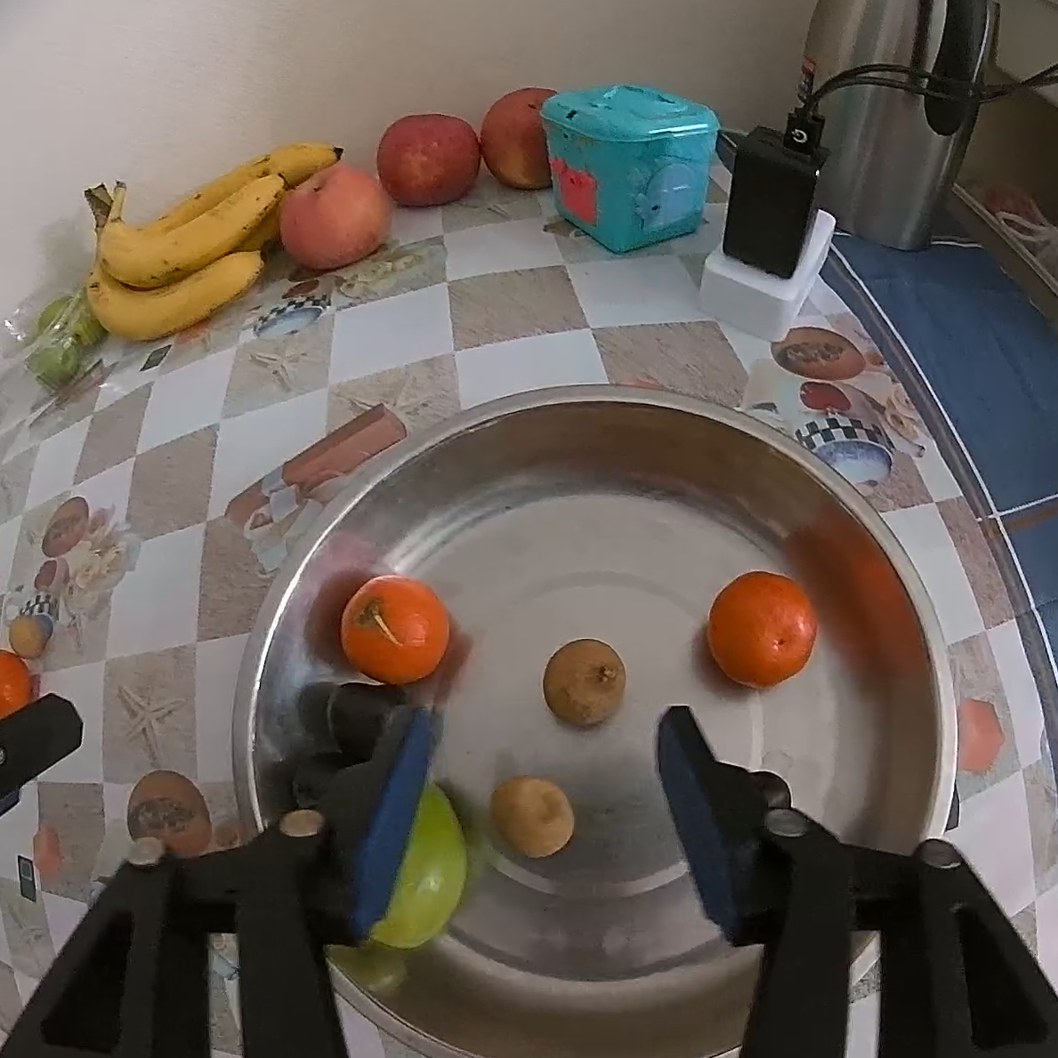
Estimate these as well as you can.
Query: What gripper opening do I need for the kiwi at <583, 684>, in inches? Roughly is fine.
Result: 1 in
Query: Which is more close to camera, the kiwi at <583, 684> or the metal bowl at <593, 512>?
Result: The kiwi
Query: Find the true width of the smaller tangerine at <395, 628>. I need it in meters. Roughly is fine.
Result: 0.04 m
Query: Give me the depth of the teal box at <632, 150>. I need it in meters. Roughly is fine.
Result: 0.21 m
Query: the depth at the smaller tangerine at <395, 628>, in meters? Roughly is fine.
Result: 0.17 m
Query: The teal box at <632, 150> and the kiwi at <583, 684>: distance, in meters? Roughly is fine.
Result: 0.25 m
